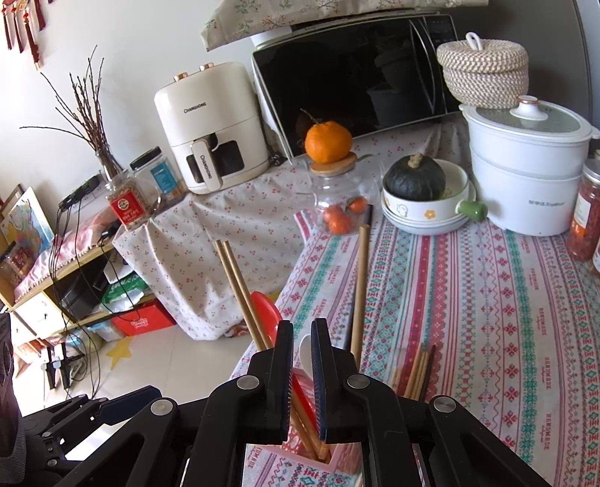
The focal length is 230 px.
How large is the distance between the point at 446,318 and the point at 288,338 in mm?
283

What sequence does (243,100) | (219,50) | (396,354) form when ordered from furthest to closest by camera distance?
(219,50) → (243,100) → (396,354)

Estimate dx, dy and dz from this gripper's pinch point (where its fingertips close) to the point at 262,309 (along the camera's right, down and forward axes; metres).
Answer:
(-0.032, 0.008, 0.084)

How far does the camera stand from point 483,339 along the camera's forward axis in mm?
269

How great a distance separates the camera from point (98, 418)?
0.13 metres

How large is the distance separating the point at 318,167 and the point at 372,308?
25.7cm

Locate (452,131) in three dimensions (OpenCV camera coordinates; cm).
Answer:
(38.3, -30.9, 58.7)

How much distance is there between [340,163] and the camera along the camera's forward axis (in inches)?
18.03

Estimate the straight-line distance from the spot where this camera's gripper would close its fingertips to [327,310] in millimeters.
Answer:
266

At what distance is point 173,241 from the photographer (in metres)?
0.68

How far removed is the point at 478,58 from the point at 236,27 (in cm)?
39.6

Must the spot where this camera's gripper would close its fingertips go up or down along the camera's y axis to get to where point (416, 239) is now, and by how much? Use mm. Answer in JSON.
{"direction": "up", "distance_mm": 58}

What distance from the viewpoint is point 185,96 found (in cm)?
50.4

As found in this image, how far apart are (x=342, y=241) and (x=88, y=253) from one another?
2.519 feet

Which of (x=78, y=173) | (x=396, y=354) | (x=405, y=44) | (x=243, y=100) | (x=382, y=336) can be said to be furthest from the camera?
(x=78, y=173)

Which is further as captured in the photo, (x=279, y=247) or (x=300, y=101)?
(x=279, y=247)

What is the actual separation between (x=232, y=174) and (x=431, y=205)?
0.45m

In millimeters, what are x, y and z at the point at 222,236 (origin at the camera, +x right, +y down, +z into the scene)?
(-203, -39, 699)

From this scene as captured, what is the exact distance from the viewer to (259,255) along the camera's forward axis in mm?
747

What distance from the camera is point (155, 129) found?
0.77 metres

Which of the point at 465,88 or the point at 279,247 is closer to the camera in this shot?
the point at 465,88

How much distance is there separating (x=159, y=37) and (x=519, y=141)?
0.96 metres

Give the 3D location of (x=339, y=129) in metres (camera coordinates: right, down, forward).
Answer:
(0.065, -0.209, 0.437)

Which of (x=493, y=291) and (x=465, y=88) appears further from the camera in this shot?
(x=465, y=88)

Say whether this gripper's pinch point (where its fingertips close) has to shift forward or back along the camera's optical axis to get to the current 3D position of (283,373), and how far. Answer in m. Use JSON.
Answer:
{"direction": "back", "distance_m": 0.040}

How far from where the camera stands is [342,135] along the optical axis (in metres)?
0.44

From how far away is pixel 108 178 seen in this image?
0.74 meters
